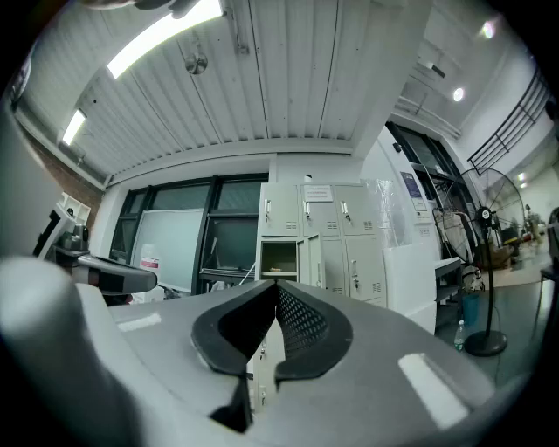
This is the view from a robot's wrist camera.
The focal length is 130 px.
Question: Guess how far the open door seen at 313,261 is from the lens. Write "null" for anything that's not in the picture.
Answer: ~0.68 m

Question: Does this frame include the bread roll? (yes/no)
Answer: No

